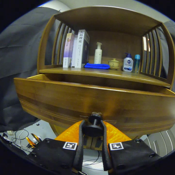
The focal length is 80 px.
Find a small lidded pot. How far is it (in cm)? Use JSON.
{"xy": [114, 63], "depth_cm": 43.1}
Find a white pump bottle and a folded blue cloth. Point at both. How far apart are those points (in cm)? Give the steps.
White pump bottle: pixel (98, 53), depth ≈ 41.6 cm
Folded blue cloth: pixel (97, 66), depth ≈ 38.9 cm
Offset across the image ≈ 10.4 cm
Depth offset = 41.6 - 38.9 = 2.7 cm
Distance = √(offset across the image² + depth offset²) = √(10.4² + 2.7²) = 10.7 cm
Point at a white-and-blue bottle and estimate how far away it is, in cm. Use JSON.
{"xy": [128, 63], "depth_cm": 42.0}
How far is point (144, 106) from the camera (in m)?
0.125
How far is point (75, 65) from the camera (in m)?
0.373
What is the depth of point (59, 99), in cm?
15.0
